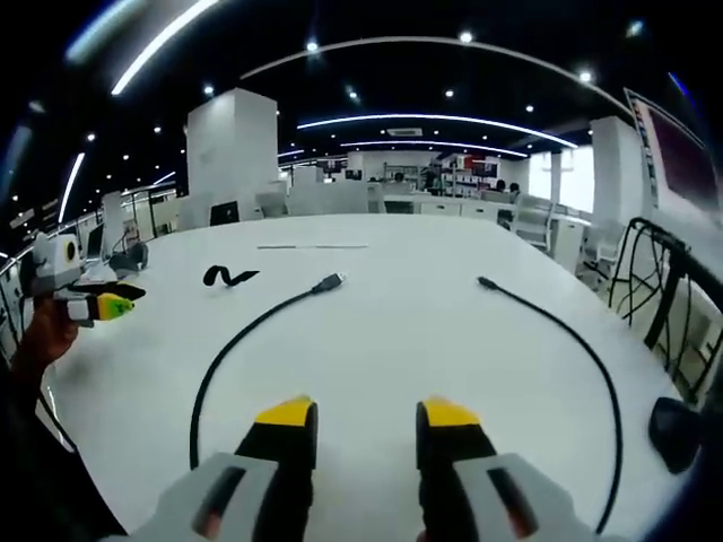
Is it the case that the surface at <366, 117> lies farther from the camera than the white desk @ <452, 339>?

Yes.

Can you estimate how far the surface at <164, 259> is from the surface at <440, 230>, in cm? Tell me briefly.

Close to 90.4 cm.

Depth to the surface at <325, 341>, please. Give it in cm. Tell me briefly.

Approximately 21.6 cm.

